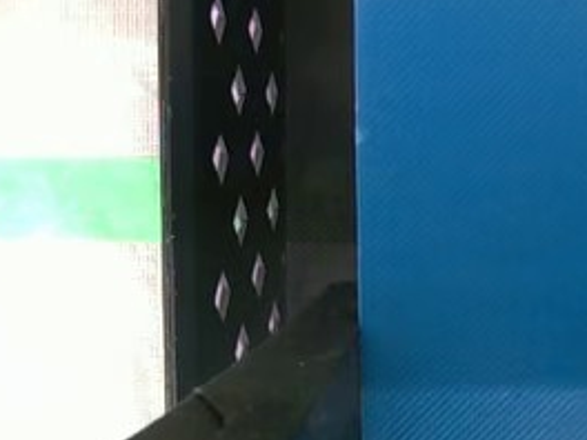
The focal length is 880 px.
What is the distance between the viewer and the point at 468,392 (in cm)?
9.3

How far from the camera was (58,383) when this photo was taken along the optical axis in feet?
0.70

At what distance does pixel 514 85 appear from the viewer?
0.287 feet

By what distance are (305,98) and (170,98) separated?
56 millimetres

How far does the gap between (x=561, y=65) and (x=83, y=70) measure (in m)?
0.14

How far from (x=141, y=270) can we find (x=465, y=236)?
0.13 metres

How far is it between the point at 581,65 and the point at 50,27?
148mm

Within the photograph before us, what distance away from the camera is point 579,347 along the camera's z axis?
90mm

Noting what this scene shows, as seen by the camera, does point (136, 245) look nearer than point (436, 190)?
No

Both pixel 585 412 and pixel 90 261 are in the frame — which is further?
pixel 90 261

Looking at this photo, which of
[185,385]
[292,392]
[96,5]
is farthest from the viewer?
[96,5]

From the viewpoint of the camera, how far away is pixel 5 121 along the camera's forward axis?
210 millimetres

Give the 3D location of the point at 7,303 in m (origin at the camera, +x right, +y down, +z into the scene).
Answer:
(-0.064, 0.019, 0.215)

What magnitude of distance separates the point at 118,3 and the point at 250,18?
4.4 cm

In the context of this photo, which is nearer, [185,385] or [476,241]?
[476,241]

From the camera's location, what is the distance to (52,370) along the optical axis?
215 millimetres

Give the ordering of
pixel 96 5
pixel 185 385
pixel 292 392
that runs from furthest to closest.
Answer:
pixel 96 5, pixel 185 385, pixel 292 392

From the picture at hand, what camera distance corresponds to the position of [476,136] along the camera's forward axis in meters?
0.09

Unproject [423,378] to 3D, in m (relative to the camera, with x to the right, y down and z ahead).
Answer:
(0.014, 0.017, 0.094)

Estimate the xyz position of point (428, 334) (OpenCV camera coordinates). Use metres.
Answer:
(0.015, 0.012, 0.093)

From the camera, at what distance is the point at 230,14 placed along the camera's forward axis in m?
0.16

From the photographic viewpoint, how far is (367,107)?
92mm

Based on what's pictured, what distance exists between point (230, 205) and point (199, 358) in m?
0.03
